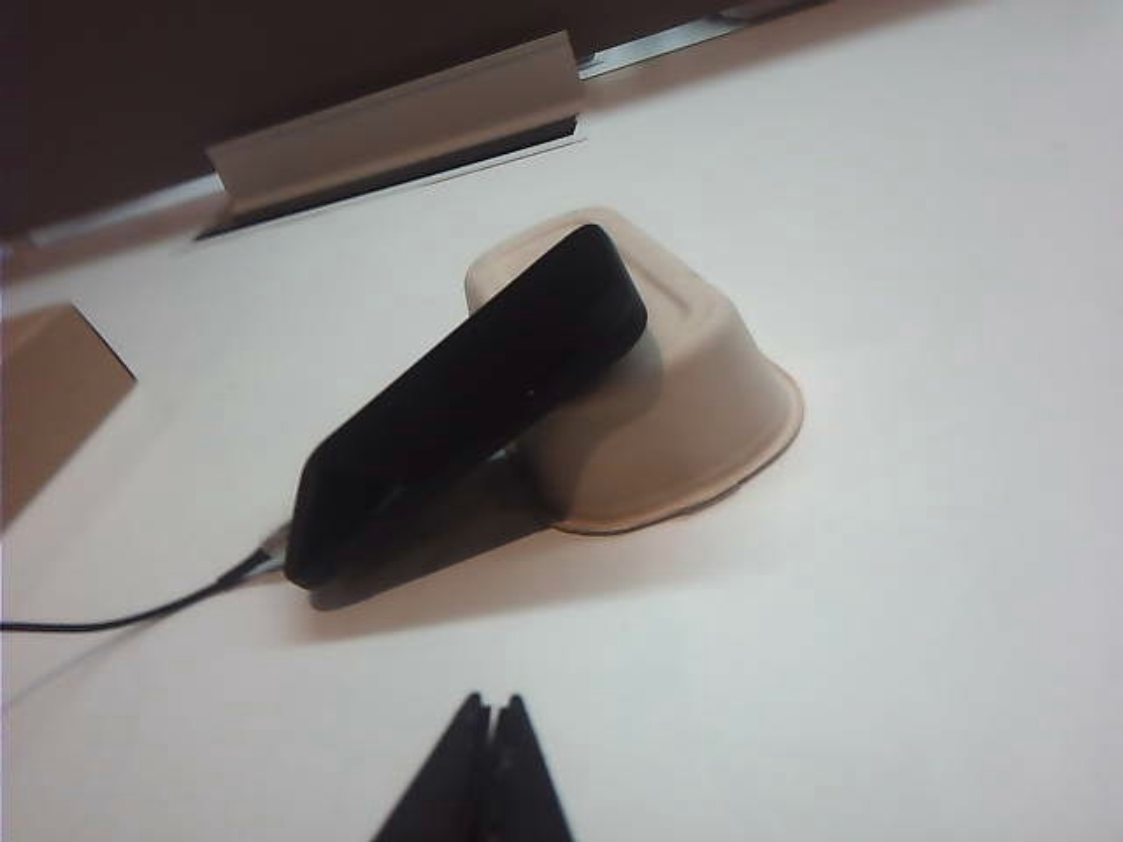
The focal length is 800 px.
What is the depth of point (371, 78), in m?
0.75
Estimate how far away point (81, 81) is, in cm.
77.3
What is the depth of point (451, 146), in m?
0.73
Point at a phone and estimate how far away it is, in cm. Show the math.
Pixel: (571, 314)
Endpoints: (286, 556), (625, 270)
Span in pixels = √((625 − 286)² + (556 − 270)²) = 444 px
True span ≈ 16.7 cm
Distance = focal length × true span / span in pixels = 800 × 16.7 / 444 = 30.1 cm
